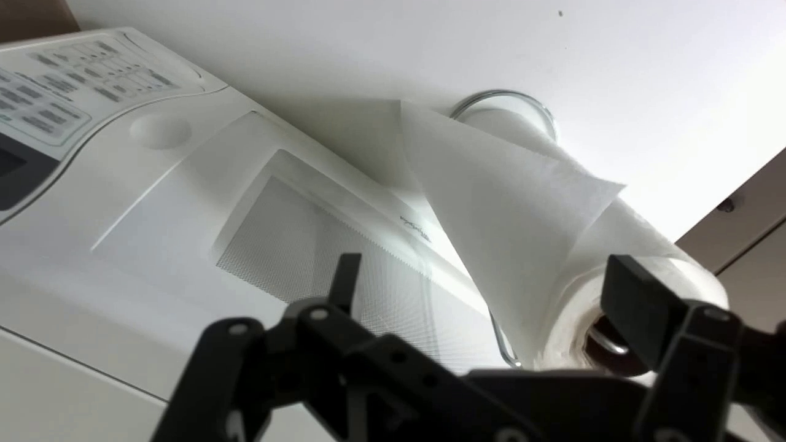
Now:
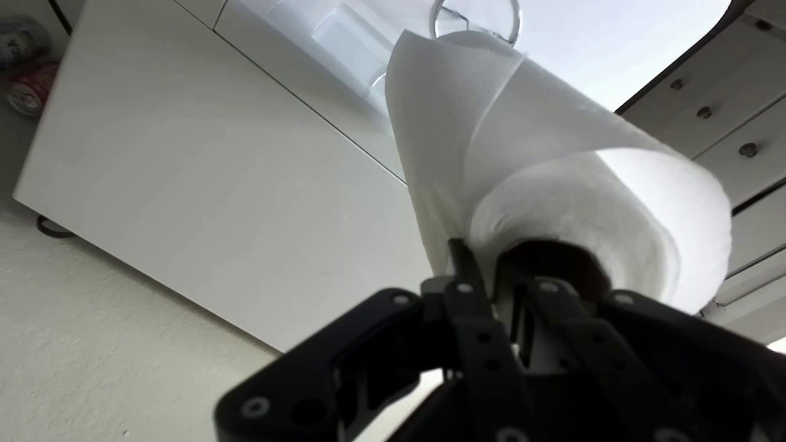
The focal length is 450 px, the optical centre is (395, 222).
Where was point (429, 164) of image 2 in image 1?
moved
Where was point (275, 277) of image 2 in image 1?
out of view
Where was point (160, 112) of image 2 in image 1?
out of view
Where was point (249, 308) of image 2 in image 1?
out of view
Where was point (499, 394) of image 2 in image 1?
on the gripper
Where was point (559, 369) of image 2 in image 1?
on the gripper
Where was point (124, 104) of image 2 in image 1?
out of view
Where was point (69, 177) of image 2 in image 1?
out of view
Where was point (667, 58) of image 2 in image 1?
[735, 181]
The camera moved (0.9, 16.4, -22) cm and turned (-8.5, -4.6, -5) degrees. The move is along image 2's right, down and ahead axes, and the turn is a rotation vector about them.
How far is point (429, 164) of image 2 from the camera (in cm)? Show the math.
Match in image 1: it moved, so can't triangulate
Depth by eye ≈ 18.9 cm
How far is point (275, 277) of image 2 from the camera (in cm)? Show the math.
Match in image 1: out of view, so can't triangulate
Depth by eye ≈ 58.1 cm
